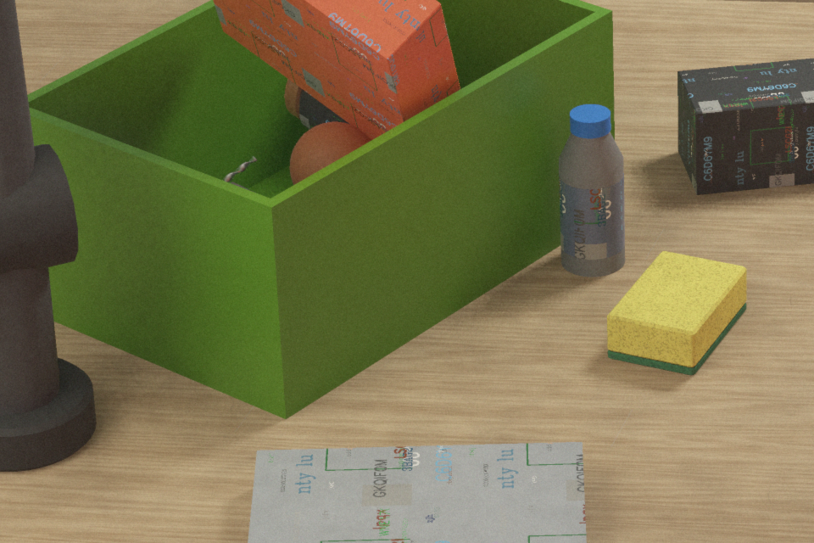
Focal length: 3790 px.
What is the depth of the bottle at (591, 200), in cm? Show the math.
Real size ≈ 13.1 cm
Opposite edges: (590, 104), (593, 276)
Size in the image = √((593 − 590)² + (276 − 104)²) = 172 px
Depth = focal length × real size / size in the image = 3790 × 13.1 / 172 = 288.7 cm
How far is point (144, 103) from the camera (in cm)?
283.9
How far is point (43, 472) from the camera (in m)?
2.62
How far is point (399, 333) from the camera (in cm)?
274.3
